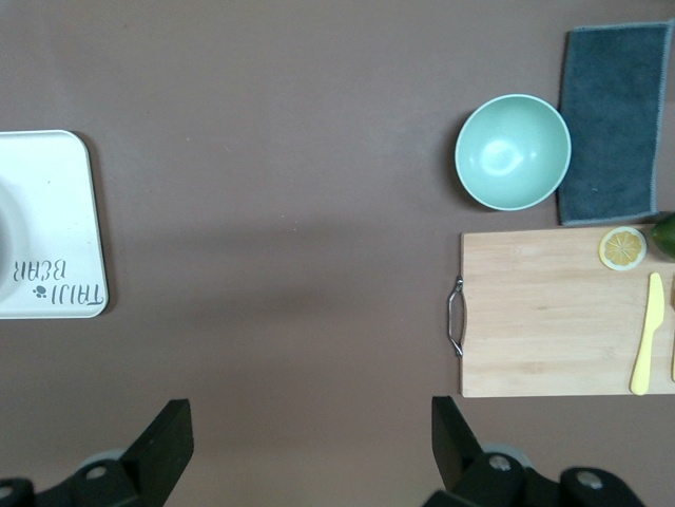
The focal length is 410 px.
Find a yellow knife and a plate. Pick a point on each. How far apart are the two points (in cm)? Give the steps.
Yellow knife: at (655, 296), depth ~ 53.6 cm
Plate: at (53, 271), depth ~ 58.9 cm
Difference in the image plane ~ 83.7 cm
Depth difference = 58.9 - 53.6 = 5.3 cm
Straight-line distance = sqrt(difference in the image plane**2 + depth difference**2) = sqrt(83.7**2 + 5.3**2) = 83.9 cm
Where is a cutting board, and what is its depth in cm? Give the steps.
Position in the image: (556, 319)
Opposite edges: (566, 229), (569, 394)
Apparent span = sqrt((569 - 566)**2 + (394 - 229)**2) = 165 px
Actual span ~ 23.4 cm
Depth = focal length * actual span / apparent span = 410 * 23.4 / 165 = 58.1 cm
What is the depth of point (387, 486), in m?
0.621
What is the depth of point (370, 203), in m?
0.549
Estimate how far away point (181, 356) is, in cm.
60.3
